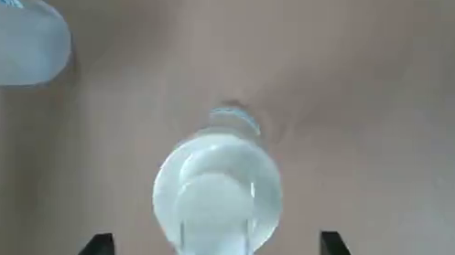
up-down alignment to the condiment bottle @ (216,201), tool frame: Up: 1.2 centimetres.
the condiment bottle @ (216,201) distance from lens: 16.3 centimetres.
